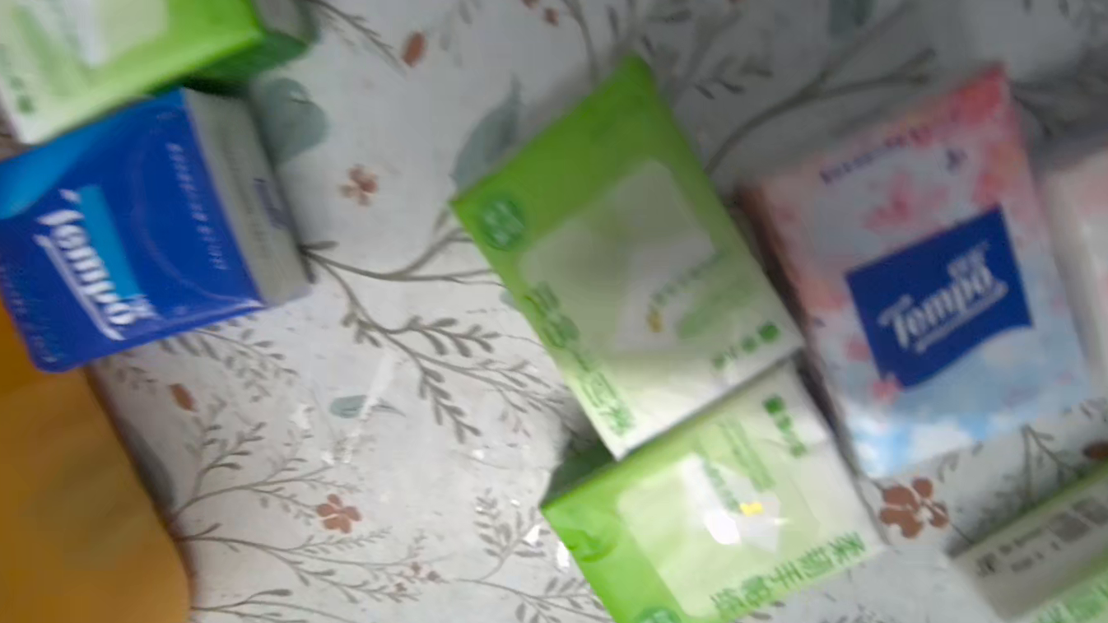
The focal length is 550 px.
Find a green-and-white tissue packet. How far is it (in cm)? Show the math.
Location: (609, 240)
Edges: (528, 319), (719, 201)
Apparent size = sqrt((719 - 528)^2 + (319 - 201)^2) = 225 px
Actual size: about 5.2 cm
Distance from the camera = focal length * actual size / apparent size = 550 * 5.2 / 225 = 12.7 cm
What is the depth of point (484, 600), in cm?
19.3
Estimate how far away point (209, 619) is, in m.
0.207
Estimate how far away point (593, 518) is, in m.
0.148
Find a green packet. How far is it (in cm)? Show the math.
Location: (708, 525)
Edges: (583, 571), (838, 452)
Apparent size = sqrt((838 - 583)^2 + (571 - 452)^2) = 281 px
Actual size: about 7.3 cm
Distance from the camera = focal length * actual size / apparent size = 550 * 7.3 / 281 = 14.3 cm
